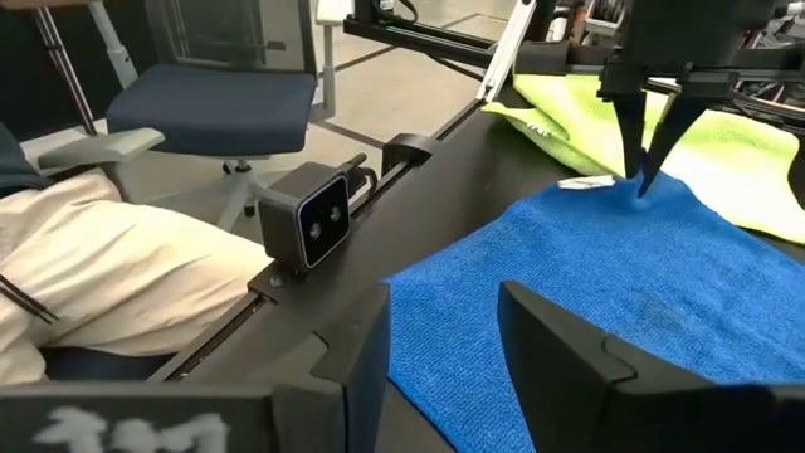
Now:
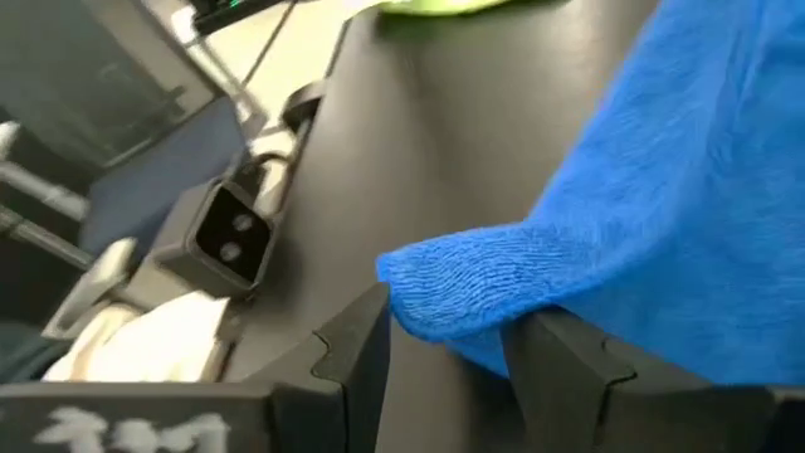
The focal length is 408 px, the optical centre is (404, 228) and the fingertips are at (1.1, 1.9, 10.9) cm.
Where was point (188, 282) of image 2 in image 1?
[262, 232]
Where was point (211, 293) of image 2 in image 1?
[267, 250]
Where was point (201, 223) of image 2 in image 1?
[315, 196]
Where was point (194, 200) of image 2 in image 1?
[317, 174]
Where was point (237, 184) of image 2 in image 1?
[345, 180]
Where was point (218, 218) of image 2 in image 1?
[325, 199]
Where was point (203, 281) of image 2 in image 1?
[276, 237]
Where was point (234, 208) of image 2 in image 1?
[339, 199]
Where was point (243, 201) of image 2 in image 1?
[345, 198]
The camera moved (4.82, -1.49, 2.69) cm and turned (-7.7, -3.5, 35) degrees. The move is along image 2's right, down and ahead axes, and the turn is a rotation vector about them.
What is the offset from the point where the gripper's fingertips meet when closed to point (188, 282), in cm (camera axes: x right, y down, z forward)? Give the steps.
In image 1: (262, 232)
Lens distortion: small
With the camera's turn undone = (262, 232) rotated by (7.7, 3.5, -35) degrees = (300, 253)
Parallax in x = 300 - 188 = 112 px
Pixels from centre = 300 - 404 = -104 px
Depth = (focal length * move right - pixels from centre * move ahead) / parallax = (408 * 4.82 - (-104) * 2.69) / 112 = (1966.56 - (-279.76)) / 112 = 2246.32 / 112 = 20.1 cm
Right of the camera = (x - centre x) * depth / focal length = (188 - 404) * 20.1 / 408 = -10.6 cm
Down from the camera = (y - centre y) * depth / focal length = (282 - 228) * 20.1 / 408 = 2.7 cm
Offset = (right, down, depth) - fingertips = (-10.6, 2.7, 20.1) - (1.1, 1.9, 10.9) = (-11.7, 0.8, 9.2) cm
Between the fingers? no
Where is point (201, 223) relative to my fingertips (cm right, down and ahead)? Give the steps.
In image 1: (315, 196)
Lens distortion: small
With the camera's turn undone = (315, 196) rotated by (7.7, 3.5, -35) degrees = (320, 194)
Parallax in x = 320 - 201 = 119 px
Pixels from centre = 320 - 404 = -84 px
Depth = (focal length * move right - pixels from centre * move ahead) / parallax = (408 * 4.82 - (-84) * 2.69) / 119 = (1966.56 - (-225.96)) / 119 = 2192.52 / 119 = 18.4 cm
Right of the camera = (x - centre x) * depth / focal length = (201 - 404) * 18.4 / 408 = -9.2 cm
Down from the camera = (y - centre y) * depth / focal length = (223 - 228) * 18.4 / 408 = -0.2 cm
Offset = (right, down, depth) - fingertips = (-9.2, -0.2, 18.4) - (1.1, 1.9, 10.9) = (-10.3, -2.1, 7.5) cm
Between the fingers? no
